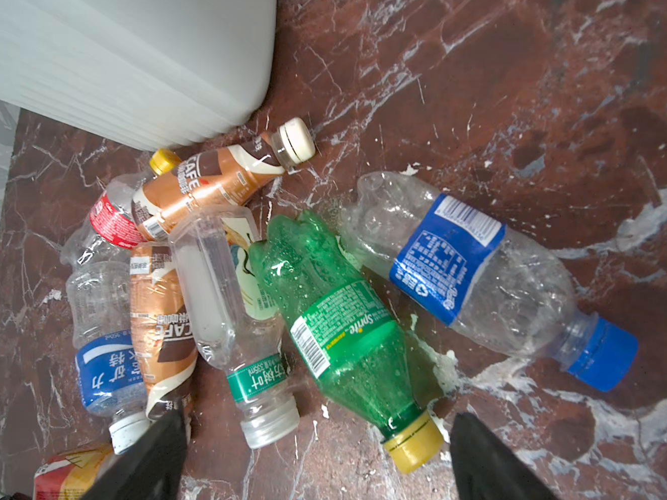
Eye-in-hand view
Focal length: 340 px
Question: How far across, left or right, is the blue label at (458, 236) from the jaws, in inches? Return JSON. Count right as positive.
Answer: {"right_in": 3.2}

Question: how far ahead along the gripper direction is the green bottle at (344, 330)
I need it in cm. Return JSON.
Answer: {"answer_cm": 8.5}

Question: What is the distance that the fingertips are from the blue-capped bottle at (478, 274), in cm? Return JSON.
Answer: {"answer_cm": 13.4}

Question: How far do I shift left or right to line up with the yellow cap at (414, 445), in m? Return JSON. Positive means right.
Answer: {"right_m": 0.054}

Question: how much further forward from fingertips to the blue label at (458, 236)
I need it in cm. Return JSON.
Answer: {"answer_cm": 10.4}

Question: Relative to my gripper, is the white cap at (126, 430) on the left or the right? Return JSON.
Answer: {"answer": "left"}

